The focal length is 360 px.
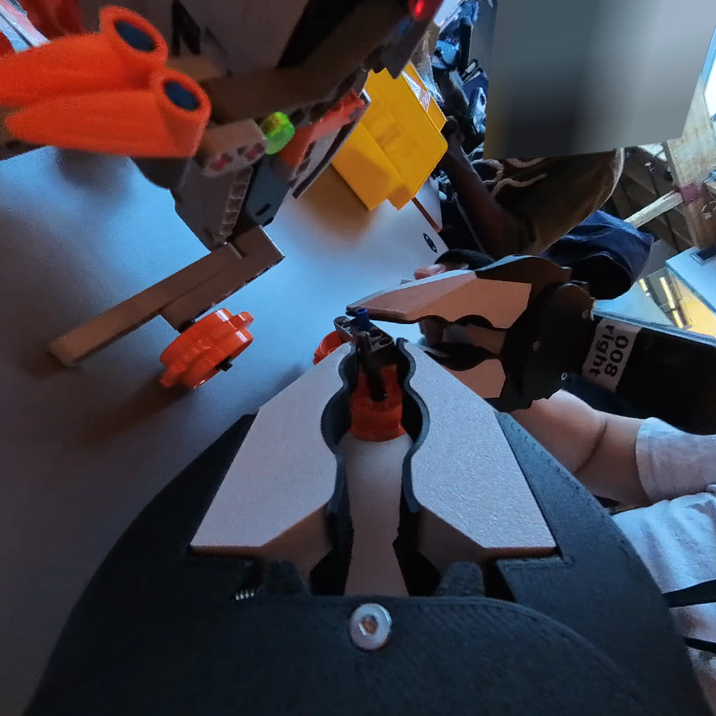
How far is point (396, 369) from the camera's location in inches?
5.45

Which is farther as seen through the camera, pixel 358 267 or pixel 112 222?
pixel 358 267

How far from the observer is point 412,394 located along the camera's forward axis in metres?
0.101

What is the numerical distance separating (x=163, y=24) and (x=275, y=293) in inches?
5.52

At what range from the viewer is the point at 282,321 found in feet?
0.690

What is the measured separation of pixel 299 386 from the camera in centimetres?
10.7

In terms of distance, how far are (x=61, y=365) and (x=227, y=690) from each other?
0.116m

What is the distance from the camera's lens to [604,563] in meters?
0.056

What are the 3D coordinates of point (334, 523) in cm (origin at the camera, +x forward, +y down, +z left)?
(7.1, 3.4, 0.4)

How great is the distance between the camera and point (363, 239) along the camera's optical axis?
0.360m

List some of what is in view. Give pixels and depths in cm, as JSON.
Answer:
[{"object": "grey table", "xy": [70, 250], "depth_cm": 14.2}, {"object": "yellow bin", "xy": [390, 144], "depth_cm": 35.9}, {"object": "orange wheel", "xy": [372, 405], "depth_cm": 13.8}]

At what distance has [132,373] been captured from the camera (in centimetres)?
13.5

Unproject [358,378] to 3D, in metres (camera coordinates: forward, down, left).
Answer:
(0.138, 0.008, -0.001)

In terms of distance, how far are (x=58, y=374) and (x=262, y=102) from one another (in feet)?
0.340

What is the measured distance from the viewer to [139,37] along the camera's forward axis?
55 millimetres

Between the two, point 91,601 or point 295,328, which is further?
point 295,328

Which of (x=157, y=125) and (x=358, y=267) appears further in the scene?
(x=358, y=267)

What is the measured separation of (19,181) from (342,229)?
22.6 cm
